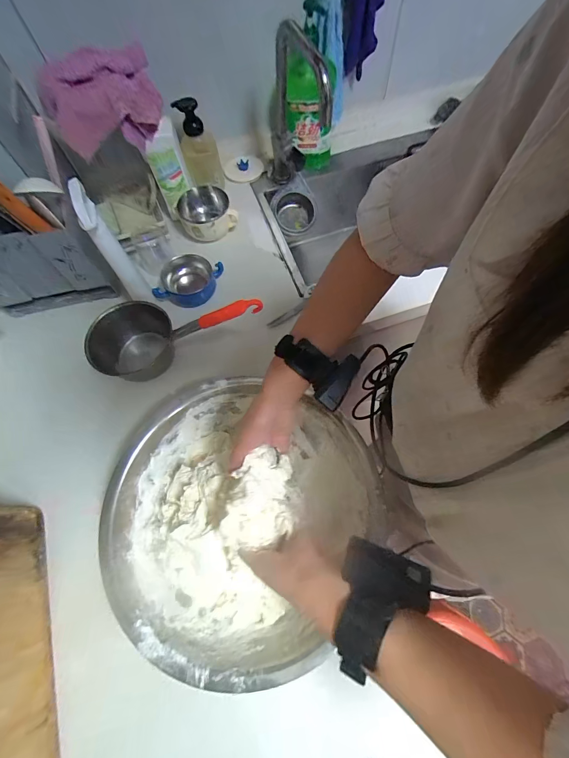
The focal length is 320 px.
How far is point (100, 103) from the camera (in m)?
0.55
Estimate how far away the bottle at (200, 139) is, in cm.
77.5
